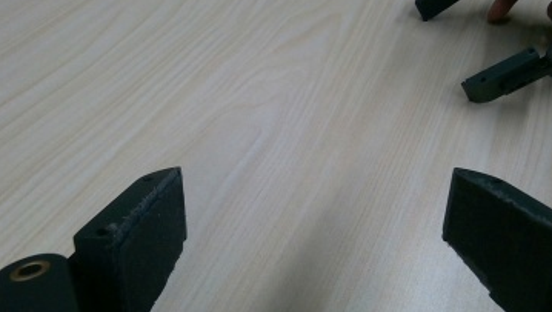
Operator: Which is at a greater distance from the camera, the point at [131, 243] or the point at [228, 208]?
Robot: the point at [228, 208]
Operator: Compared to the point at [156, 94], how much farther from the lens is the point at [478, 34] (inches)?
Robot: 1.8 inches
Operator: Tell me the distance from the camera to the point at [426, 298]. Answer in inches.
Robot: 5.9 inches
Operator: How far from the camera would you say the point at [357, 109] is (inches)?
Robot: 8.3 inches
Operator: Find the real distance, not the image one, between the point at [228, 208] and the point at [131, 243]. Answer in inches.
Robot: 4.1 inches
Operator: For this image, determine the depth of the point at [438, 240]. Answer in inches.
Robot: 6.5 inches
